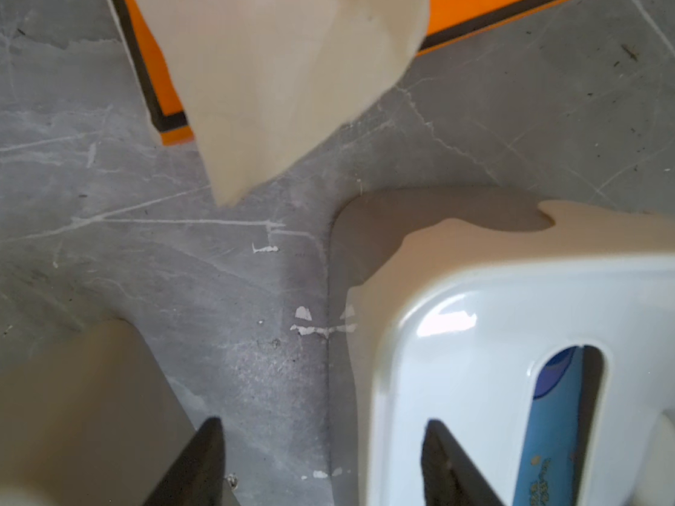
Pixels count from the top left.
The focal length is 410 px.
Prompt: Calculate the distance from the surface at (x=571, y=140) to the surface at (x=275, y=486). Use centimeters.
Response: Around 24.4 cm.

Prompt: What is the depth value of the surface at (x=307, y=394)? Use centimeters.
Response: Around 23.2 cm.

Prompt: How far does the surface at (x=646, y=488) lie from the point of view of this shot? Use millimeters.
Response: Around 161 mm.

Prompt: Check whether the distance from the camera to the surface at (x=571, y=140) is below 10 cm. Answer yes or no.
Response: No.

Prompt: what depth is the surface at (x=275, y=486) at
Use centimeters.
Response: Around 24.5 cm.

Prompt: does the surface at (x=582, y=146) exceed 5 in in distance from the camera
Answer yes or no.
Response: Yes.

